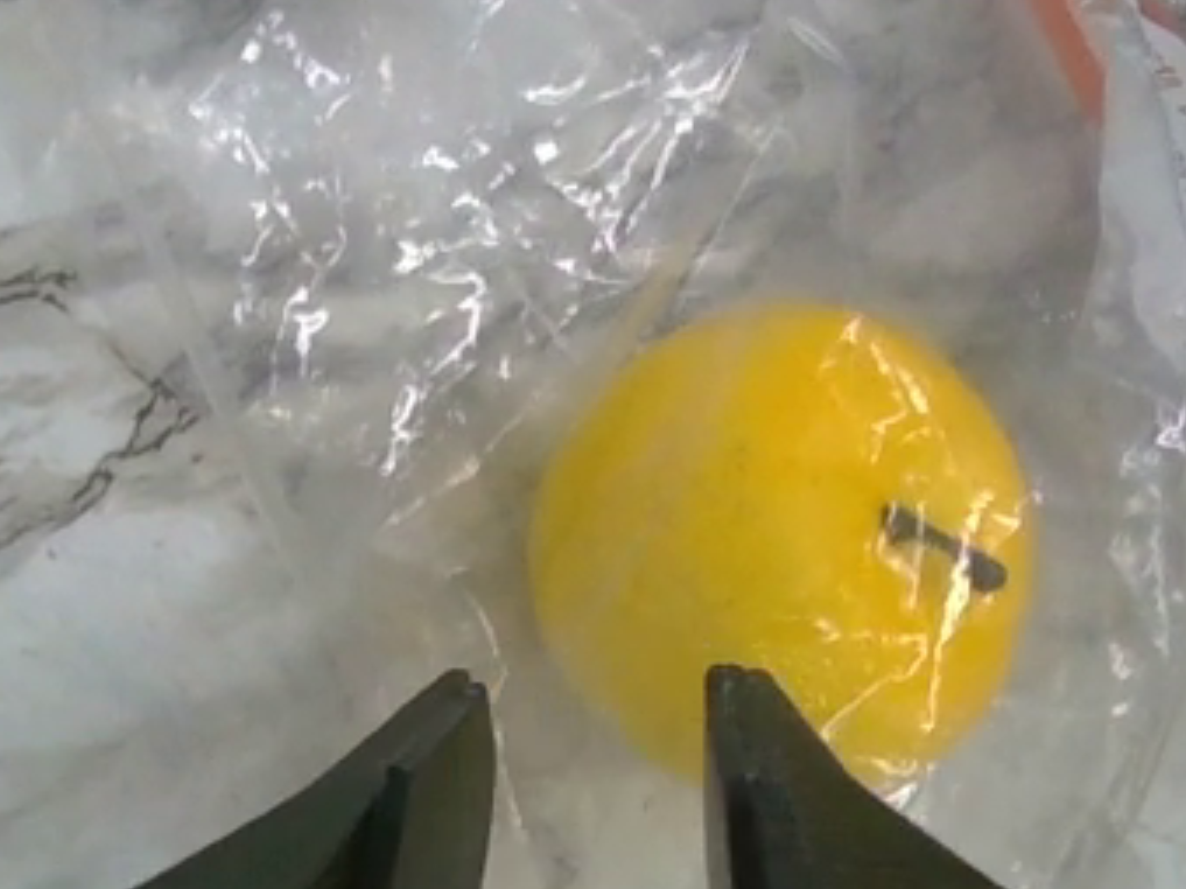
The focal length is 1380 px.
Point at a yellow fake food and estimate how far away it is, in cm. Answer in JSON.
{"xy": [792, 498], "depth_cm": 19.6}
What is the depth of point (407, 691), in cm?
23.2
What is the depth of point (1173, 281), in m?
0.239
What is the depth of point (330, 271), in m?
0.237
